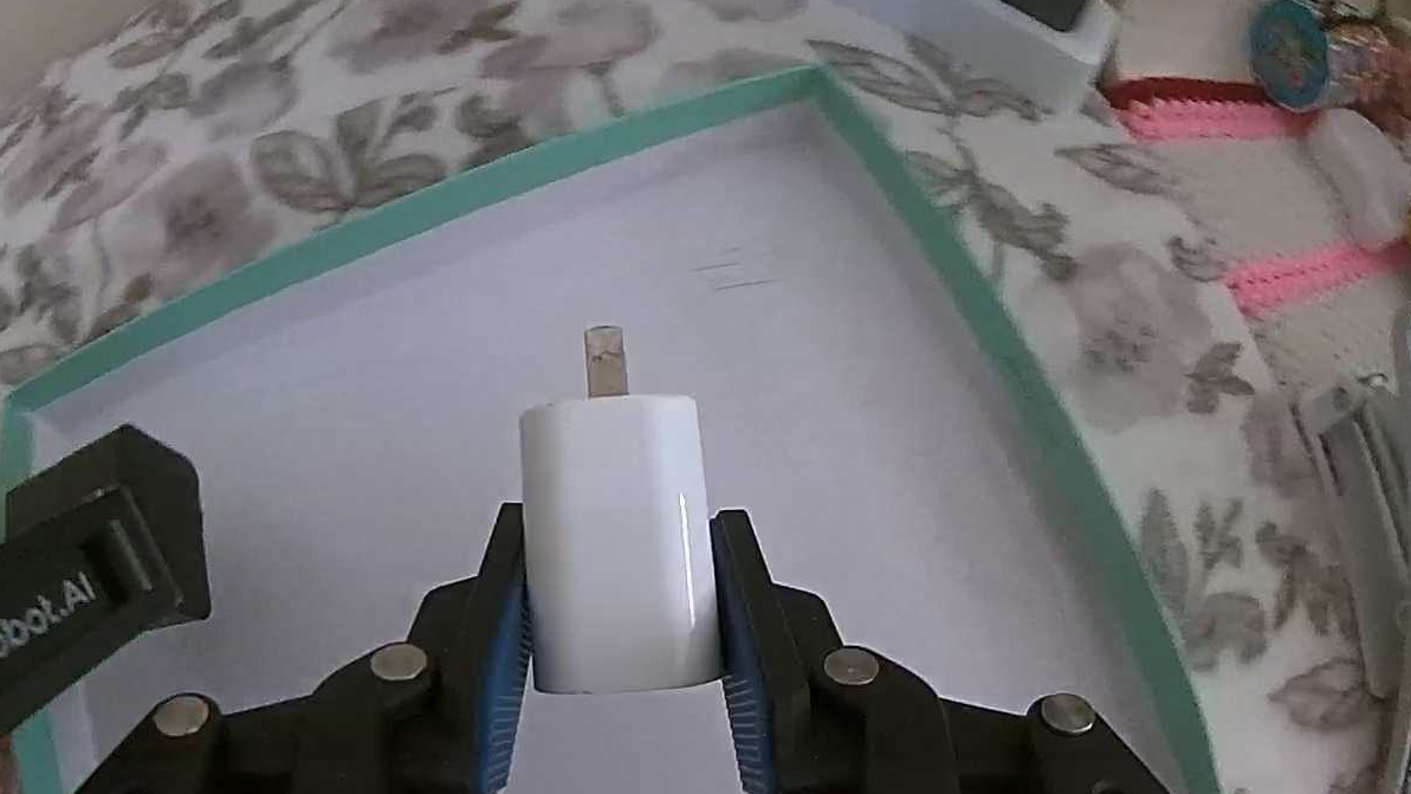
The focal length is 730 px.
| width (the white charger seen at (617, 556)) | 2.7cm |
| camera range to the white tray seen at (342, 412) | 19.9cm |
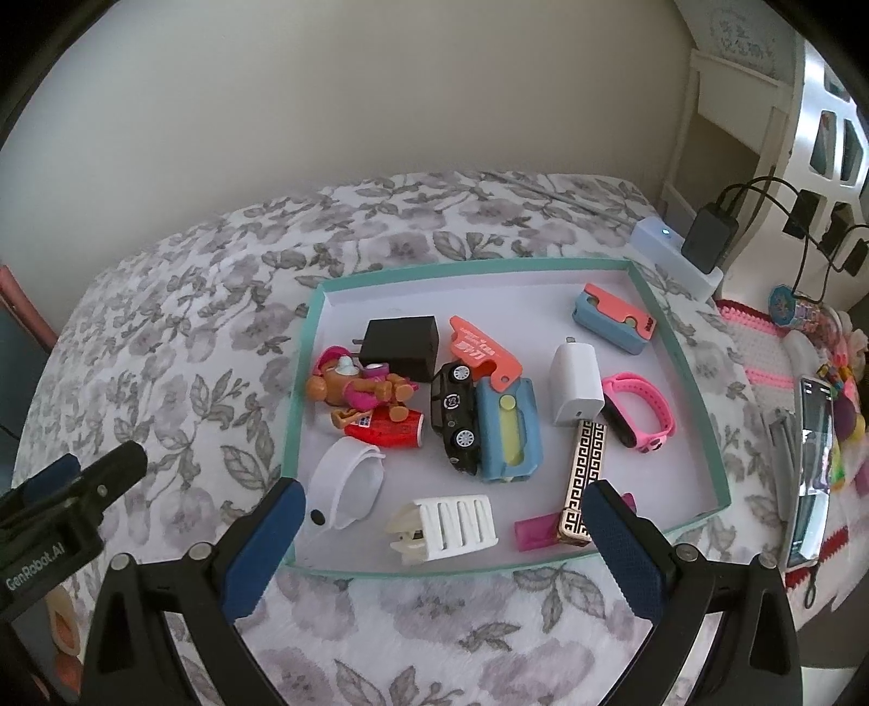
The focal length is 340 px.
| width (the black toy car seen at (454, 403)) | 2.8cm |
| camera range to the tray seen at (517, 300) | 28.1cm |
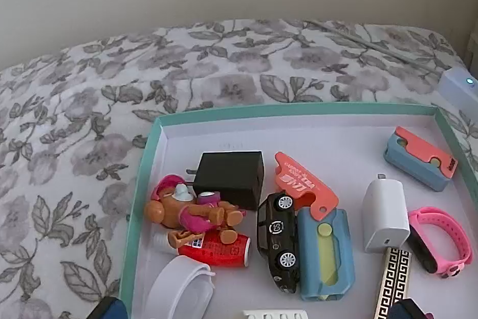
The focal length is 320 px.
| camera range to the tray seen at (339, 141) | 29.5cm |
